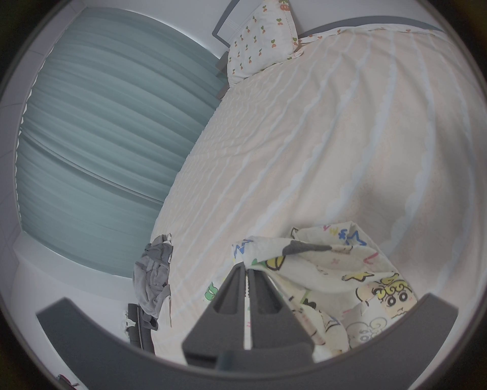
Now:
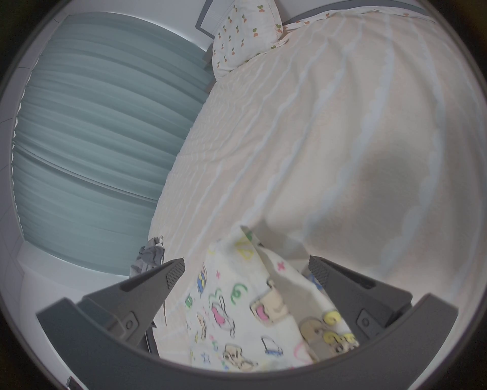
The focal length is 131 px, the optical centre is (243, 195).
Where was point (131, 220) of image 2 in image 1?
[134, 219]
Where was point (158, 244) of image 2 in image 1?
[166, 241]
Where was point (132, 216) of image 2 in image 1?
[135, 215]
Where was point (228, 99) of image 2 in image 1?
[247, 102]
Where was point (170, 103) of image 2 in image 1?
[182, 106]
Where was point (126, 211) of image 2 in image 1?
[129, 210]
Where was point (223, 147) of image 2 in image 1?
[248, 142]
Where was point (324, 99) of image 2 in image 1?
[345, 102]
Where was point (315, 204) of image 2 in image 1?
[349, 176]
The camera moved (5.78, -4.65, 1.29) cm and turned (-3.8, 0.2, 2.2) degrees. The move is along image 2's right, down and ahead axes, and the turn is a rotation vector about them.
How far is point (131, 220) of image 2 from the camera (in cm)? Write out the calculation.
Same point in image 1: (134, 219)
Lens distortion: too large to triangulate
Depth ≈ 127.9 cm
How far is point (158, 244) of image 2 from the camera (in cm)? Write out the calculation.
Same point in image 1: (166, 241)
Lens distortion: too large to triangulate
Depth ≈ 57.7 cm
